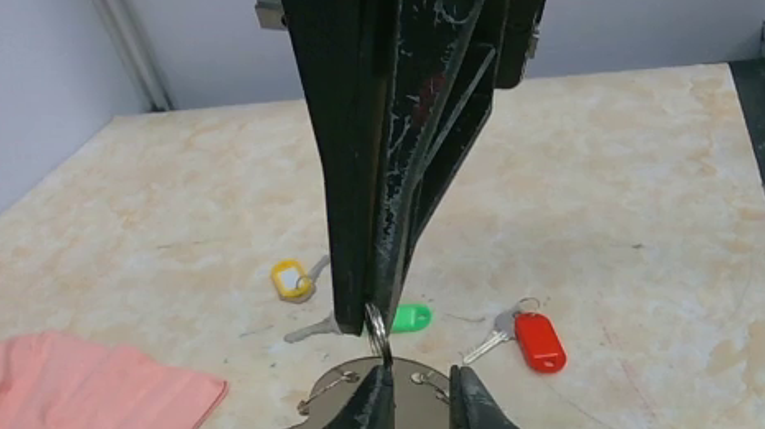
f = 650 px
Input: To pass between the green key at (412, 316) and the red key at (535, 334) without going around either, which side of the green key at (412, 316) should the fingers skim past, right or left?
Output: right
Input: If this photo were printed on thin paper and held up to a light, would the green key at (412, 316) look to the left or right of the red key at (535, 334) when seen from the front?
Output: left
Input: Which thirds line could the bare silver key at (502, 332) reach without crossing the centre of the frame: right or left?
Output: right
